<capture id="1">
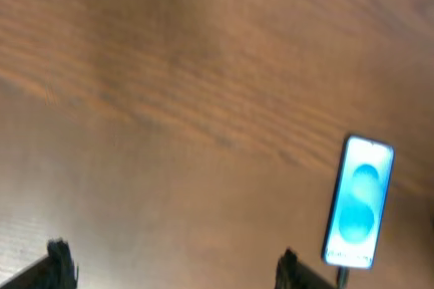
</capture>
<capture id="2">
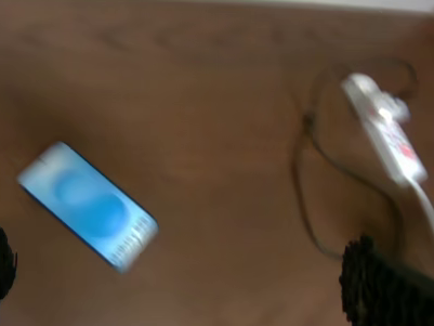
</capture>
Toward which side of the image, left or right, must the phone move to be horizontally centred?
right
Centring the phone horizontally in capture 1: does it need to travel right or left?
left
